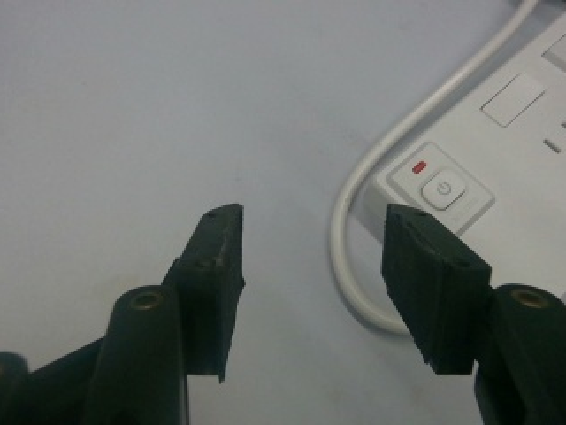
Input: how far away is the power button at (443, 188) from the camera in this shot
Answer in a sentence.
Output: The power button at (443, 188) has a depth from the camera of 6.4 inches.
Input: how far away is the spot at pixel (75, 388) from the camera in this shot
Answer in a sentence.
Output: The spot at pixel (75, 388) has a depth from the camera of 2.3 inches.
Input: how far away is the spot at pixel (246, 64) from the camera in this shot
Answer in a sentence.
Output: The spot at pixel (246, 64) has a depth from the camera of 8.8 inches.
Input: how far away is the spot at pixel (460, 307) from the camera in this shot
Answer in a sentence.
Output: The spot at pixel (460, 307) has a depth from the camera of 2.9 inches.
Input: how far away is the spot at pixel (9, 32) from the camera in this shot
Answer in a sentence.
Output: The spot at pixel (9, 32) has a depth from the camera of 9.5 inches.
